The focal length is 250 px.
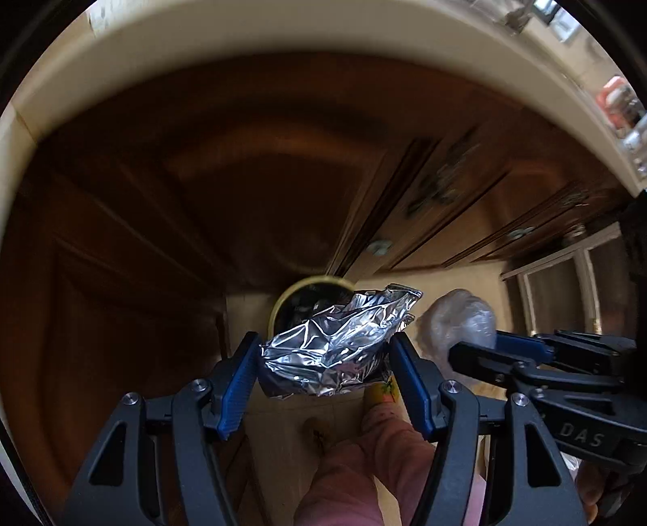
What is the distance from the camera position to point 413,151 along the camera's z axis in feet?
0.60

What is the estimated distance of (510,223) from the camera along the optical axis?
1.351ft

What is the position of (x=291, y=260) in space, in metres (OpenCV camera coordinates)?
(-0.057, -0.025, 0.463)

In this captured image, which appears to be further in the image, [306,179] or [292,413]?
[292,413]

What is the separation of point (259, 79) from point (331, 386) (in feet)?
0.55

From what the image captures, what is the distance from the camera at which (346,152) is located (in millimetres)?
183

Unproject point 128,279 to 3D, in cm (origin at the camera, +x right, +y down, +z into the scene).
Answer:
(-22.3, 0.6, 22.4)

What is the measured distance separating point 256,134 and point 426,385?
17.7cm

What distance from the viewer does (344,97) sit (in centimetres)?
12.6

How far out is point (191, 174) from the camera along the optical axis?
0.589 ft

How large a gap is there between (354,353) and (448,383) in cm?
4.6

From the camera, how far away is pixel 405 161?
0.19 m

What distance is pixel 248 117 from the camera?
5.26 inches

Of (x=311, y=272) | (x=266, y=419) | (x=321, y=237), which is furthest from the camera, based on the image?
(x=266, y=419)

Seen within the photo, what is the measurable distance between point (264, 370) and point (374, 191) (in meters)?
0.21

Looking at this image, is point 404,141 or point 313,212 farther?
point 313,212

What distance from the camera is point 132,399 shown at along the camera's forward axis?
61mm
